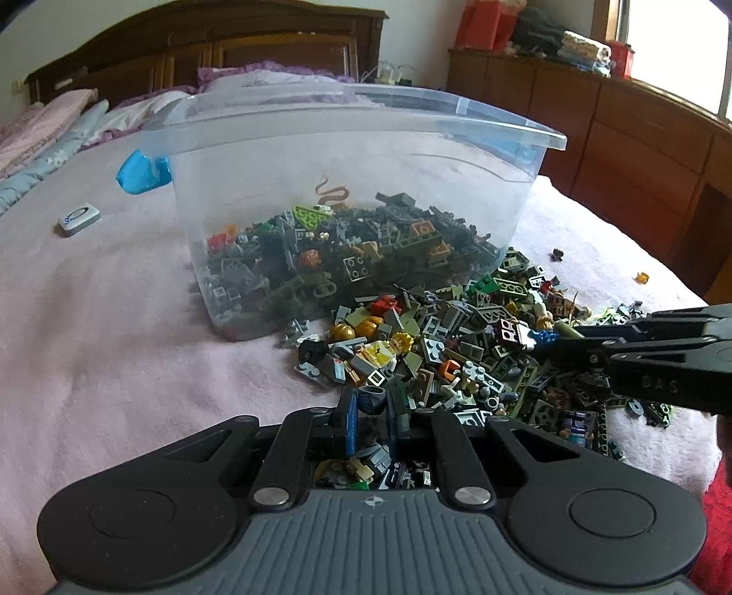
The z-distance from the camera to the spot at pixel (310,47) is 1328 mm.
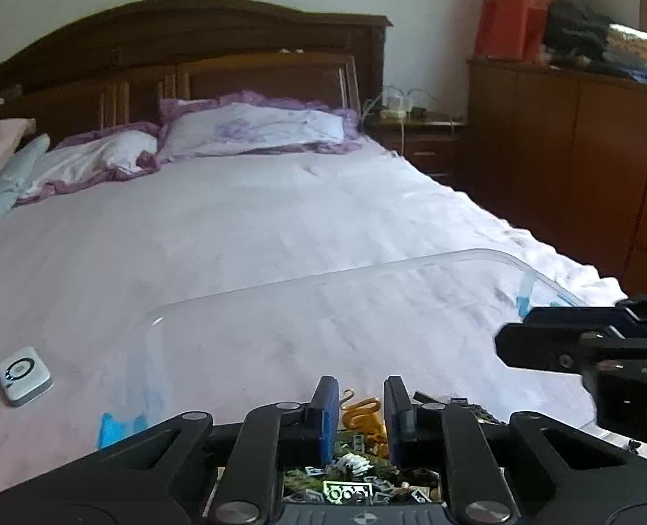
The z-distance from the camera to the spot at pixel (239,94) is 1588 mm.
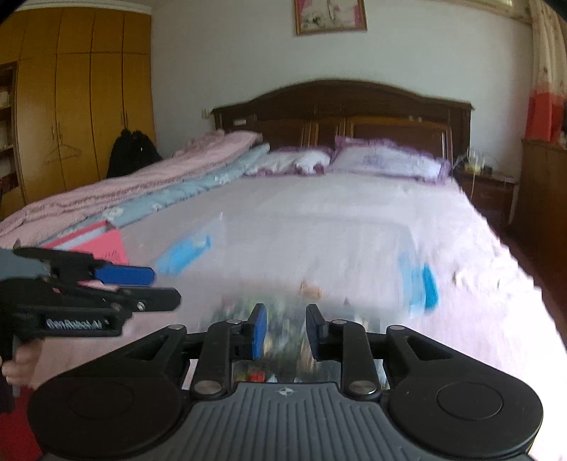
The z-distance from the camera to the spot at pixel (406,35) is 1277 mm.
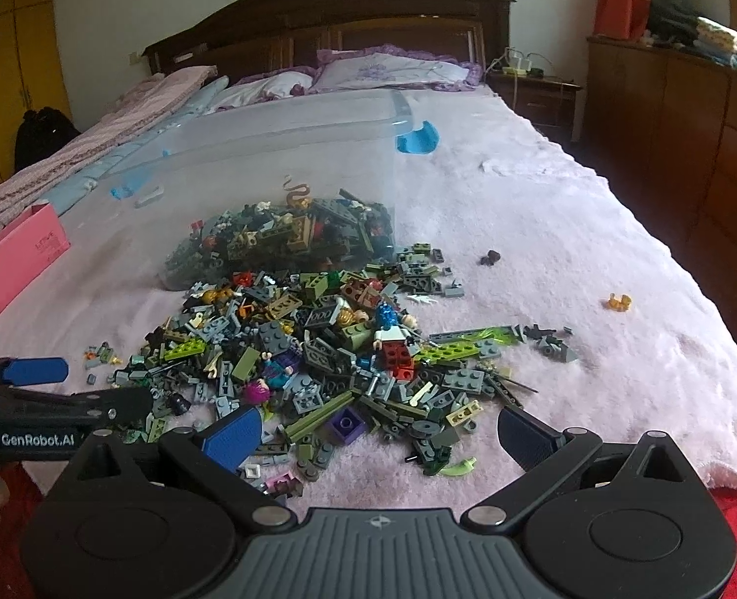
The z-distance from the camera to the spot at pixel (529,41) is 1445 mm.
